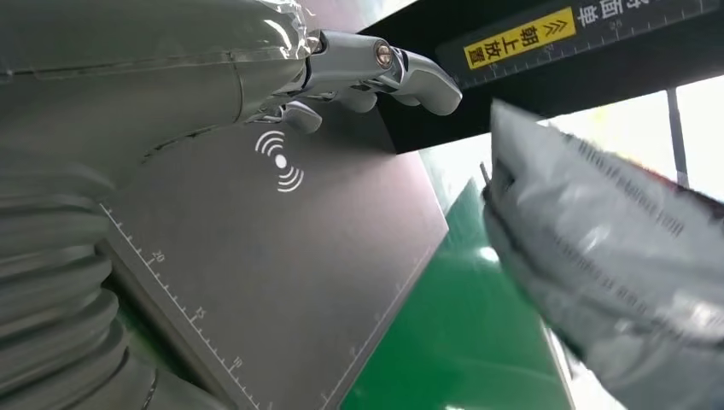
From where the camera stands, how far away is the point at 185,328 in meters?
0.22

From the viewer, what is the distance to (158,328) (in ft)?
0.70
